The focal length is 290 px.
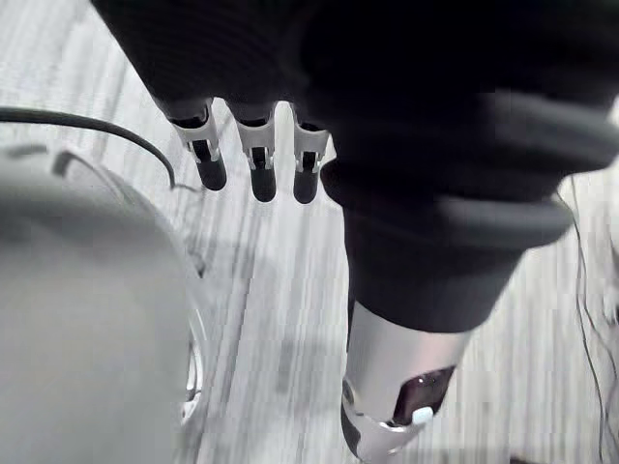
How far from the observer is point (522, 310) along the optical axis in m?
1.114

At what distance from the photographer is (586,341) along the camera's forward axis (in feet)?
4.276

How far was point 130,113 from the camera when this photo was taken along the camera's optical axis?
1.987 feet

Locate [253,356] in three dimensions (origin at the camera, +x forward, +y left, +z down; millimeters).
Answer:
(650, 144, 259)

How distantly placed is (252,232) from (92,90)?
421mm

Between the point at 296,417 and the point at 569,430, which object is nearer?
the point at 296,417

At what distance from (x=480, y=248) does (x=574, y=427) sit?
1.706m

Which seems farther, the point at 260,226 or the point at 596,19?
the point at 260,226

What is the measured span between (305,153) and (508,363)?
122.1 cm

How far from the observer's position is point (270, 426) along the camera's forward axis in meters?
0.644

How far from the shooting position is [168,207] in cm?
61.4

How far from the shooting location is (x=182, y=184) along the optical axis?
0.631 metres

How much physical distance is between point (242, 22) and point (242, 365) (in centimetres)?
68.3

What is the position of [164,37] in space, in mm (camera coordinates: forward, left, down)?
(55, 29, -38)

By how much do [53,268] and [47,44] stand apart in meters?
0.645

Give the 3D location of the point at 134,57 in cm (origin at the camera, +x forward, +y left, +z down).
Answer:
(6.4, 4.0, -4.0)

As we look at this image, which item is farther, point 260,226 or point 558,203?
point 260,226

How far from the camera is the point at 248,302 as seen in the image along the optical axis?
0.660 metres

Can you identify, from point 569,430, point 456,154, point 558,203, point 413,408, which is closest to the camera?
point 456,154

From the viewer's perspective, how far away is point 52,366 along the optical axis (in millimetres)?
165

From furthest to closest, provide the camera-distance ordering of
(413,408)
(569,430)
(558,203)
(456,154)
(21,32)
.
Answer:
(569,430) → (21,32) → (413,408) → (558,203) → (456,154)

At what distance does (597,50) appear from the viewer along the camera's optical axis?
5.4cm

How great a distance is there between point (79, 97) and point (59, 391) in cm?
63.3
